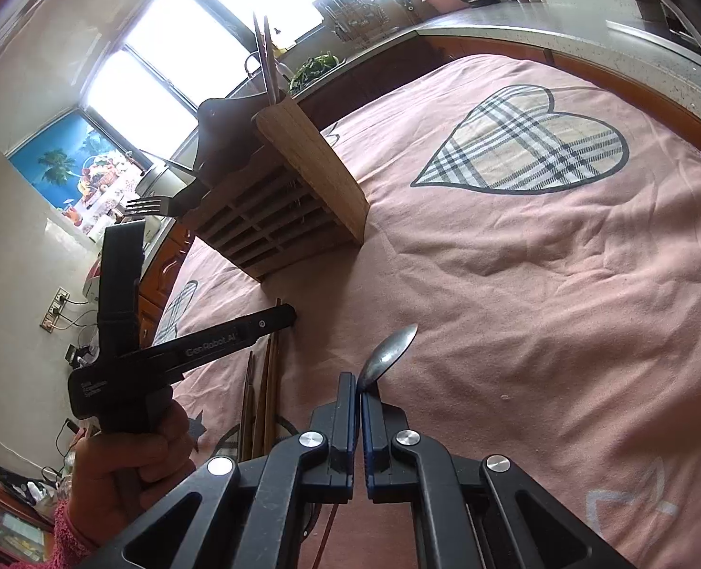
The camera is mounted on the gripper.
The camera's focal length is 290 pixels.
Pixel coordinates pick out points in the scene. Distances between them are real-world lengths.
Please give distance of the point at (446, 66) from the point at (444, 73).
A straight line from the point at (446, 66) to the point at (444, 73) would be 0.040 m long.
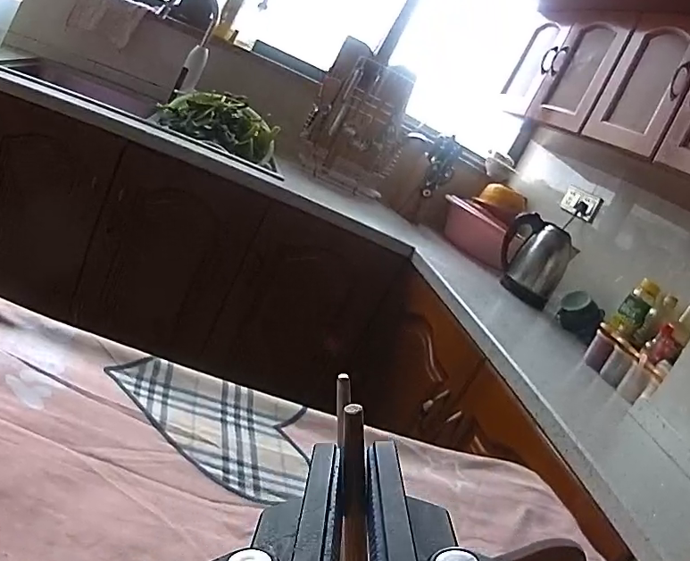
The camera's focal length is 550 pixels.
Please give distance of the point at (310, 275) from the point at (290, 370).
A straight line from the point at (310, 275) to the point at (290, 370) would be 0.260 m long.
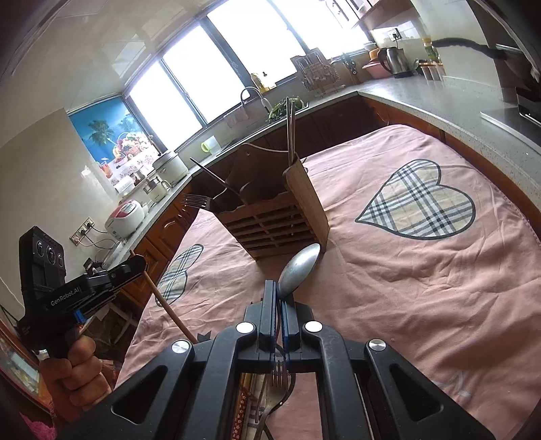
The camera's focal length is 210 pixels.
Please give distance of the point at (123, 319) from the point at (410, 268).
A straight line from the point at (123, 319) to the point at (410, 268) would be 1.418 m long.
